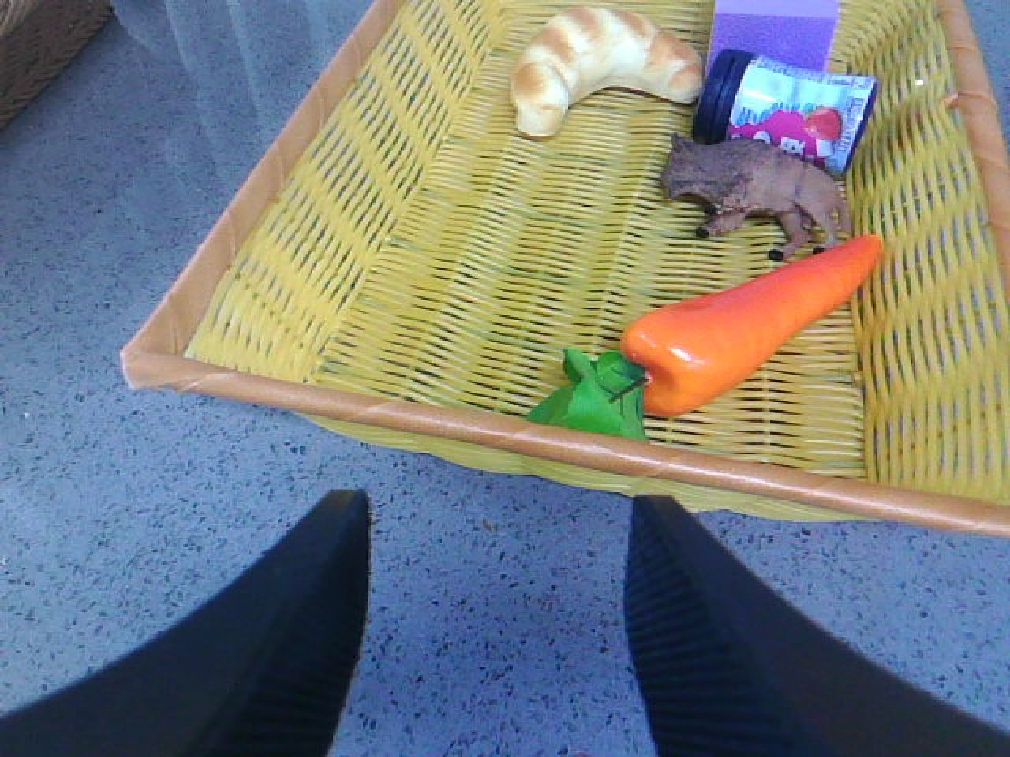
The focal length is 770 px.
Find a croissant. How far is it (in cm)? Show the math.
Pixel: (587, 51)
Endpoints: (511, 83), (683, 42)
Size in the image = √((683 - 511)² + (83 - 42)²) = 177 px
True size ≈ 10.0 cm
Depth = focal length · true size / size in the image = 770 · 10.0 / 177 = 43.5 cm
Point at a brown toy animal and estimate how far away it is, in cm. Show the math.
Pixel: (745, 177)
Endpoints: (664, 169), (850, 225)
Size in the image = √((850 - 664)² + (225 - 169)²) = 194 px
True size ≈ 9.0 cm
Depth = focal length · true size / size in the image = 770 · 9.0 / 194 = 35.7 cm
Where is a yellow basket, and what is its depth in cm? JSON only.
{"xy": [395, 283], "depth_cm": 35.5}
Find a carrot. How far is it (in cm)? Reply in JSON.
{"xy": [699, 346], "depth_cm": 28.7}
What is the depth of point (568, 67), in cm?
41.6
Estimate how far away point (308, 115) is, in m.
0.32
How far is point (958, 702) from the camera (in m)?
0.25
